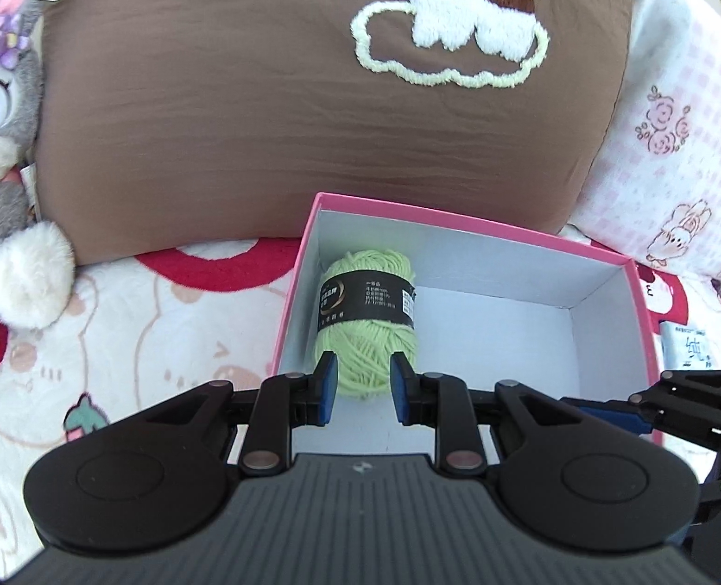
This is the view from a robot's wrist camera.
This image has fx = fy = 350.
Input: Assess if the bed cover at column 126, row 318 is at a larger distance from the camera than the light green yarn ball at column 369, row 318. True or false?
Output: true
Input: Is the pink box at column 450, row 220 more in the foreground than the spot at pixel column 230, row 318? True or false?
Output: true
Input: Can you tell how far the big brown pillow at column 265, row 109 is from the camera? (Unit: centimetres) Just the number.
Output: 22.7
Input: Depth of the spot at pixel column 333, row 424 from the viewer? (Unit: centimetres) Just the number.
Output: 26.5
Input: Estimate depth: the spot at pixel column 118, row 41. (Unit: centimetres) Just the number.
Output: 18.1
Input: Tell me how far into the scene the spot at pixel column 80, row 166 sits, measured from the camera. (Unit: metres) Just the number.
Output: 0.226
